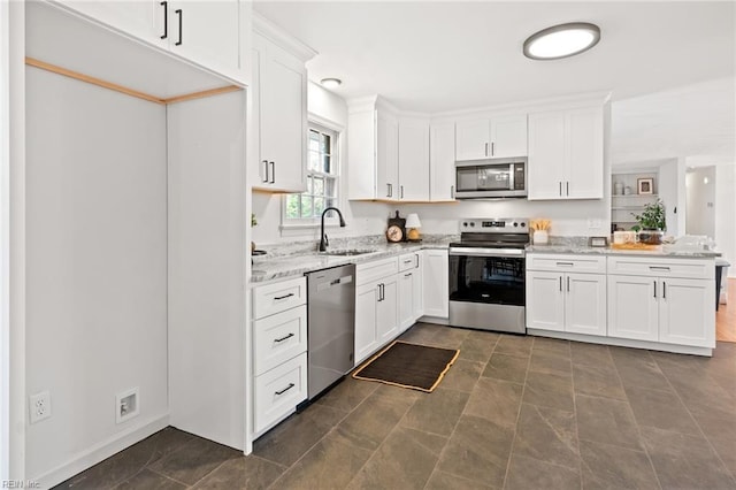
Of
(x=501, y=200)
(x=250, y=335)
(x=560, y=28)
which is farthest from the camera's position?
(x=501, y=200)

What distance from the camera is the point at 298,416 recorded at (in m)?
2.34

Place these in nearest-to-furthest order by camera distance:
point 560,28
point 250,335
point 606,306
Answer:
point 250,335 < point 560,28 < point 606,306

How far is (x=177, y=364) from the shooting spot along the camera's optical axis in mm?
2193

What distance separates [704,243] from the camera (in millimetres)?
3715

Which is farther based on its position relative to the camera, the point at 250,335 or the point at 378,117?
the point at 378,117

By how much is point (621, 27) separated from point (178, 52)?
268 cm

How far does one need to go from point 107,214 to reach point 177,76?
0.74m

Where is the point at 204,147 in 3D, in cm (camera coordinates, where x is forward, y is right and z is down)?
(208, -85, -51)

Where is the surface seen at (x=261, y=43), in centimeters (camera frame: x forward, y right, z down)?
(251, -67, -127)

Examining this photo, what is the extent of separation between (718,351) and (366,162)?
363 cm

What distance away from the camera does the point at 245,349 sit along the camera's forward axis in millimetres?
1961

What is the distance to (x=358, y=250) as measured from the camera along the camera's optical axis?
3.64 meters

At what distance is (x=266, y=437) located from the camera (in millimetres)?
2123

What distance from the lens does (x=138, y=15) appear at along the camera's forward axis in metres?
1.41

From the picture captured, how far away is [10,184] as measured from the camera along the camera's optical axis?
107cm

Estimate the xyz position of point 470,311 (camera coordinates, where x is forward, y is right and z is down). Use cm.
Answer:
(421, 109, 70)

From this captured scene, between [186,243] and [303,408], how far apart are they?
47.0 inches

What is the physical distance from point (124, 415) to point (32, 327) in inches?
26.2

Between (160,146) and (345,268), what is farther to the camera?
(345,268)

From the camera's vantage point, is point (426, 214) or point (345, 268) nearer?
point (345, 268)

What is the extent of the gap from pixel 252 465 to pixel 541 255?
10.3 feet

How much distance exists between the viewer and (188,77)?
184cm
